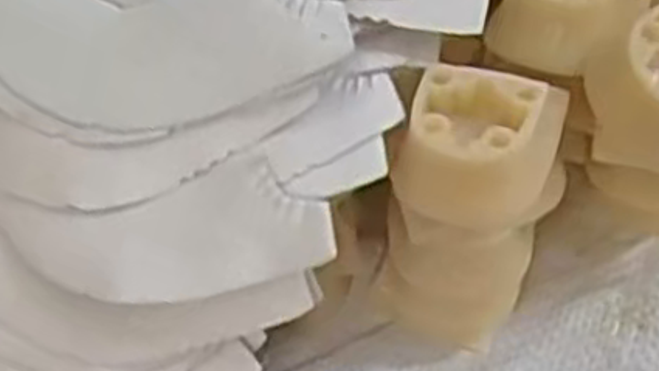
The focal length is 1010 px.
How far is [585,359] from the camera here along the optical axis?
289 millimetres

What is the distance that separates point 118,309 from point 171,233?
2.9cm

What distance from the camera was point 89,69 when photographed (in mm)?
257

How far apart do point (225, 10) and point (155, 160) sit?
0.134 ft

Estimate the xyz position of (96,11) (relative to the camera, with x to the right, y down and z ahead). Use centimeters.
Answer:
(-5.8, -4.3, 25.8)

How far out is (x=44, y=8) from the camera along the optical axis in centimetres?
26.0

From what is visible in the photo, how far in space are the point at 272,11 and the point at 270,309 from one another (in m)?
0.073

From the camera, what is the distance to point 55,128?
257mm

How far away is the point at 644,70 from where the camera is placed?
246 millimetres

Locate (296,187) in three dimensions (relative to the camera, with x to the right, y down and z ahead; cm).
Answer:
(-0.8, 0.0, 24.6)

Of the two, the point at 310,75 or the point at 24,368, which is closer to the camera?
the point at 310,75

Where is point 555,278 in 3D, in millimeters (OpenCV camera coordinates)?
(68, 28, 304)

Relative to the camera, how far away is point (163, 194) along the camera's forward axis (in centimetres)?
25.4

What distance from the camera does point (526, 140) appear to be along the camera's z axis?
0.240 meters

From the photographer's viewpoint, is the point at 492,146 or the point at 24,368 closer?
the point at 492,146

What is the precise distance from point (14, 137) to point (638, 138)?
0.158 metres

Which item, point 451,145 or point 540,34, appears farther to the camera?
point 540,34

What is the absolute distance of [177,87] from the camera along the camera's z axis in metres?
0.253

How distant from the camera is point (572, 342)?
292 mm

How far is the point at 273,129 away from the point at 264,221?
0.074 ft

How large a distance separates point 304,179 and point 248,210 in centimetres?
1.6
